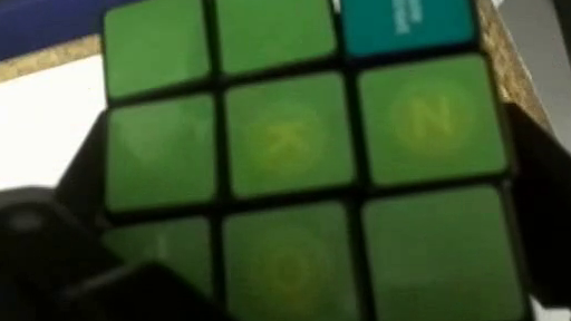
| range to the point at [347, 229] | 12.5 cm |
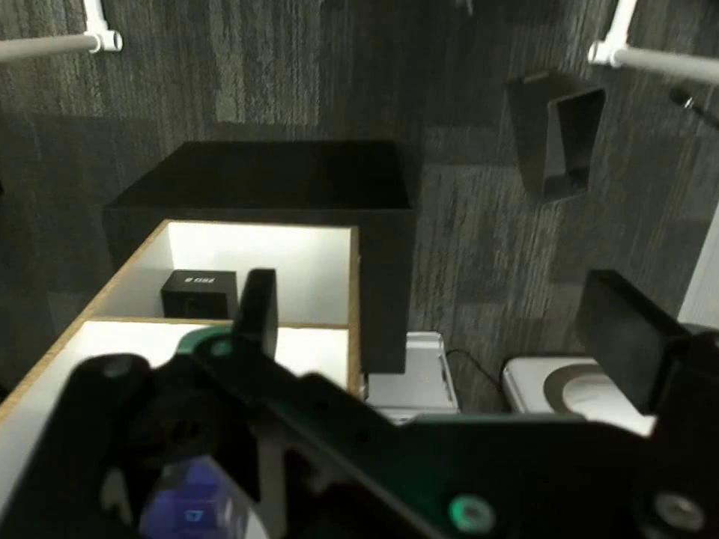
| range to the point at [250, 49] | 89.4 cm |
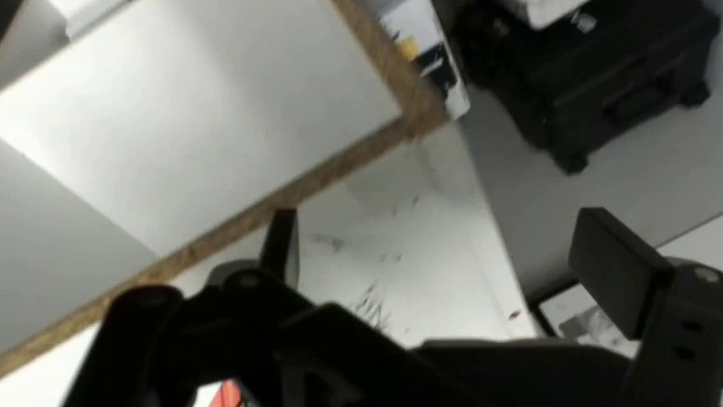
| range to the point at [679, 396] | 7.1 cm |
